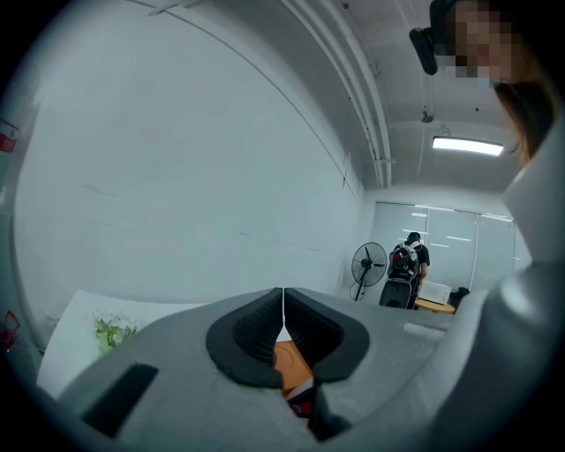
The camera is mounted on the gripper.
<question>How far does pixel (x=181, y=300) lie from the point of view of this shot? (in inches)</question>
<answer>19.9 inches.</answer>
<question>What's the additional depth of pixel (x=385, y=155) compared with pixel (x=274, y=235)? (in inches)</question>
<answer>28.9 inches.</answer>
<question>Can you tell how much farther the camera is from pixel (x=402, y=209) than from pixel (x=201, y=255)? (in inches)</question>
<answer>62.8 inches.</answer>
